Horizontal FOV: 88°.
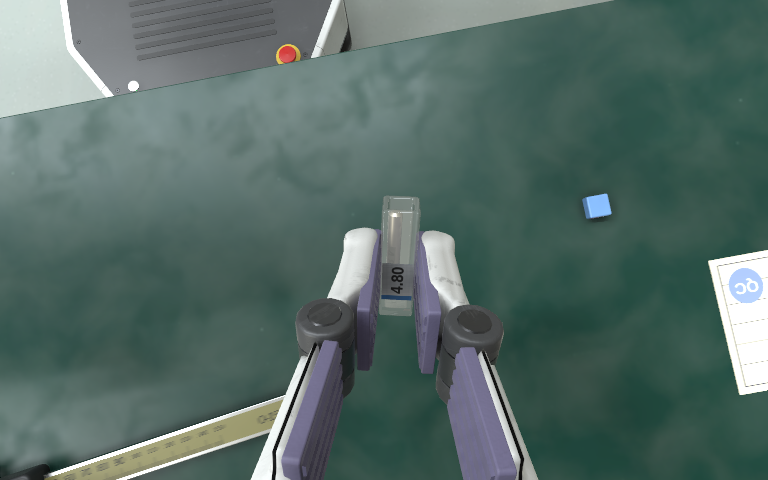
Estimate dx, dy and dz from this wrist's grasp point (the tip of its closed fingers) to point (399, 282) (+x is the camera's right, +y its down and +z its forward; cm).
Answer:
(0.1, 0.1, 0.6)

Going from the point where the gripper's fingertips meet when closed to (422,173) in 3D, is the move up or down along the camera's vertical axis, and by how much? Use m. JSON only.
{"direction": "up", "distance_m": 0.053}

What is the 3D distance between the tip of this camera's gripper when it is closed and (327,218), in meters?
0.11

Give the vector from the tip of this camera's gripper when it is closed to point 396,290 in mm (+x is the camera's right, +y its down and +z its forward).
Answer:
(0, 4, 7)

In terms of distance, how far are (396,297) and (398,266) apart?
1.4 centimetres

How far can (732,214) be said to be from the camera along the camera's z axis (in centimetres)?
22.8

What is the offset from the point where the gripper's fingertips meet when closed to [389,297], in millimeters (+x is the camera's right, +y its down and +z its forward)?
(-3, 7, 9)

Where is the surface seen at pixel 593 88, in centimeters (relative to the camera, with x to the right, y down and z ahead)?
(12.4, -8.9, 23.4)

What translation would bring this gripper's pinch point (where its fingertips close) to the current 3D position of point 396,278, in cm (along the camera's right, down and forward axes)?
(0.0, -0.1, 0.5)

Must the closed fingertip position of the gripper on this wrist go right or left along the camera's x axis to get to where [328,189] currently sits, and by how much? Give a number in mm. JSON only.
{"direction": "left", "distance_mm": 38}

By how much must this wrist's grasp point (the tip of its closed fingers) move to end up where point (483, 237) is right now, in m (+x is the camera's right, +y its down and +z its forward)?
(0.053, -0.016, 0.095)

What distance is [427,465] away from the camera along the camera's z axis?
22.4cm

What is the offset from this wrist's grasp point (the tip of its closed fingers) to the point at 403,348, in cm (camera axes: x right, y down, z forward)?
(0.6, 4.8, 9.3)

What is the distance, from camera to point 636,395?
22.3 cm

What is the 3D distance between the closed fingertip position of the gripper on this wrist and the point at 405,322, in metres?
0.10

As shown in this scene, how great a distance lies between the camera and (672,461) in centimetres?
22.1

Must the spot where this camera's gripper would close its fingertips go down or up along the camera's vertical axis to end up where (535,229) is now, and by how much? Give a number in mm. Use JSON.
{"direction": "up", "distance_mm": 20}

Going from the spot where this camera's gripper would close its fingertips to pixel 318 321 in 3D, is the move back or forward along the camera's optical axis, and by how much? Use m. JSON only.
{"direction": "back", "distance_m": 0.038}
